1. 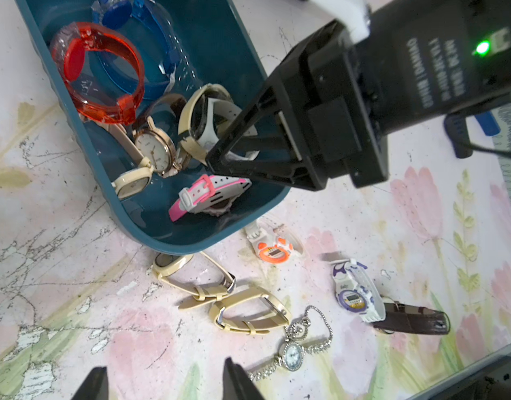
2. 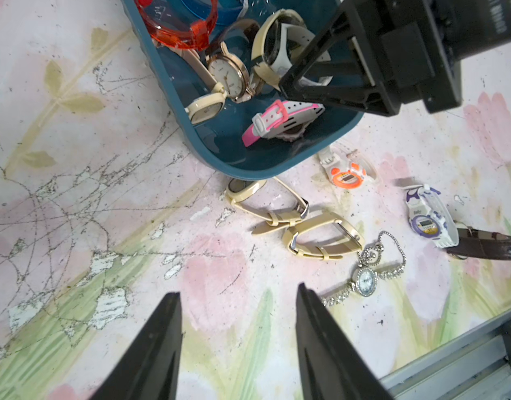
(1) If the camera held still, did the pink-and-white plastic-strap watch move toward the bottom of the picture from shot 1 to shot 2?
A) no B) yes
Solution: A
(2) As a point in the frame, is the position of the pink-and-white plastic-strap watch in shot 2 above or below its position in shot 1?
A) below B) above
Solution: B
